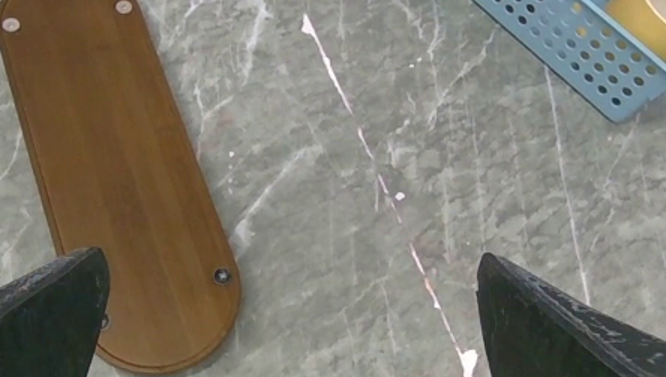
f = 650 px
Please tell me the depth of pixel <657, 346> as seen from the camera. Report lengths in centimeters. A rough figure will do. 9 centimeters
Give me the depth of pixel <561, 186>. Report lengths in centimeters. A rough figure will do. 52 centimeters
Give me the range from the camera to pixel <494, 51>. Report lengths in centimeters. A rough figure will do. 57 centimeters
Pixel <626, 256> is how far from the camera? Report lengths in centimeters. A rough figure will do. 51 centimeters
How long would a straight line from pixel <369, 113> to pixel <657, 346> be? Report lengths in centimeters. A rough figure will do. 43 centimeters
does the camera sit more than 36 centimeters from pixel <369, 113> yep
